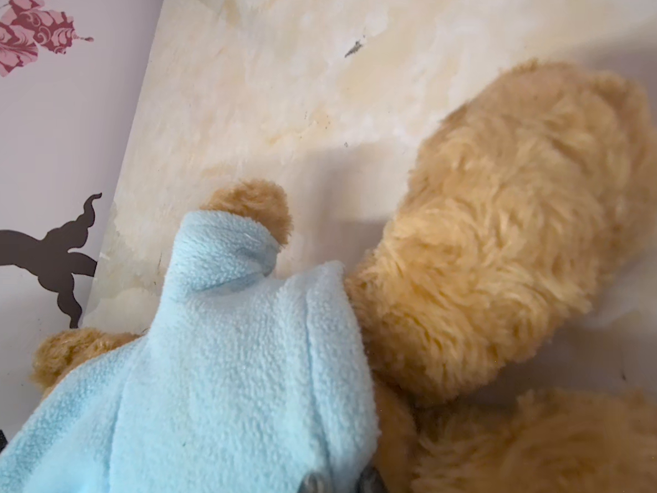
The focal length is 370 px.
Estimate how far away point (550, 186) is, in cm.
8.2
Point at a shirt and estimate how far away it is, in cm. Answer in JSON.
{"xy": [198, 421], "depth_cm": 10.4}
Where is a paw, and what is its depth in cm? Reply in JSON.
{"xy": [250, 205], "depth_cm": 15.1}
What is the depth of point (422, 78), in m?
0.181
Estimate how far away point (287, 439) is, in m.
0.089
